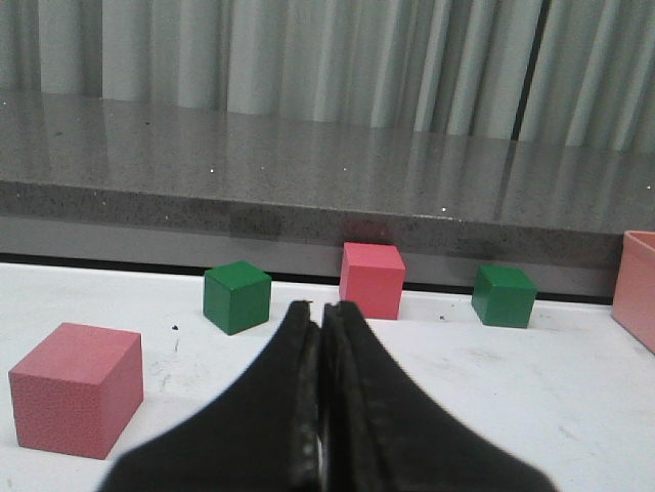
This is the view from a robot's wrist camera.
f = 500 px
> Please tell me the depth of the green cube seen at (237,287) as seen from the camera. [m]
about 0.465 meters
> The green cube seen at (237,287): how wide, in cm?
about 6.4 centimeters
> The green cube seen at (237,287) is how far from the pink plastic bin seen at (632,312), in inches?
about 16.7 inches
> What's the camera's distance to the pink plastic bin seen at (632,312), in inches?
about 21.6 inches
